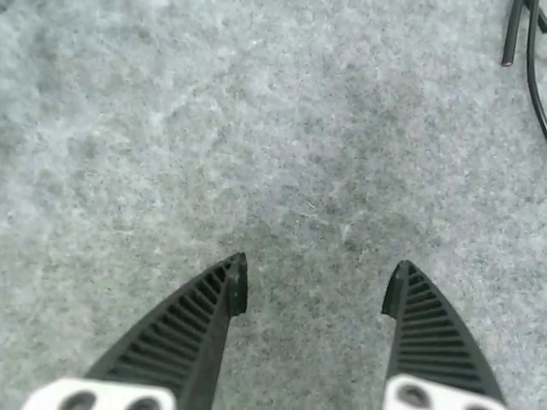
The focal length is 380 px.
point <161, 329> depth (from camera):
0.092 metres
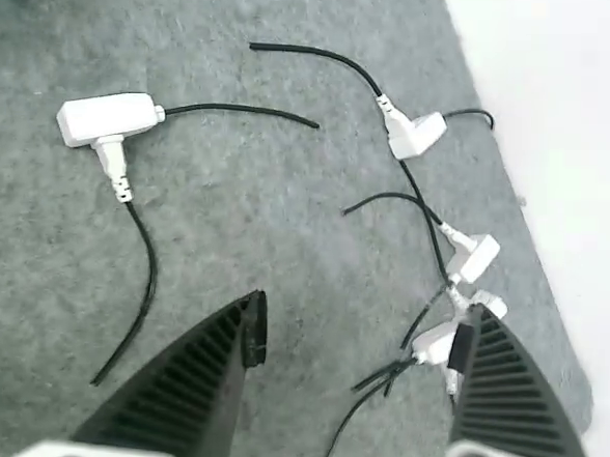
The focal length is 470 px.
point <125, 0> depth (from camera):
0.290 metres
